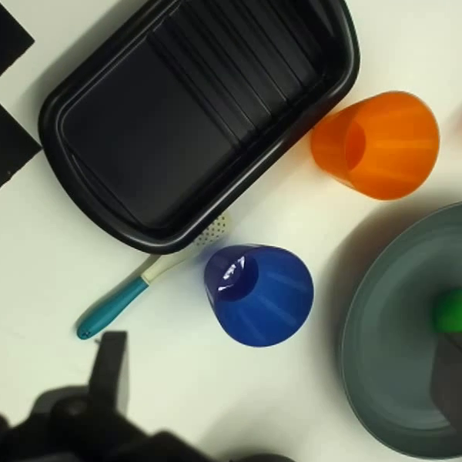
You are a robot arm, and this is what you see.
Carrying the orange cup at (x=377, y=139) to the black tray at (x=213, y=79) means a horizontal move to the left in the frame.
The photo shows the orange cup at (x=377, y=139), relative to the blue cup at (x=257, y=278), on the right.
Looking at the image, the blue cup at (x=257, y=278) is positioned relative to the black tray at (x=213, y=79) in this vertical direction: down.
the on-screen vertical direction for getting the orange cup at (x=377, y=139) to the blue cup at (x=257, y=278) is down
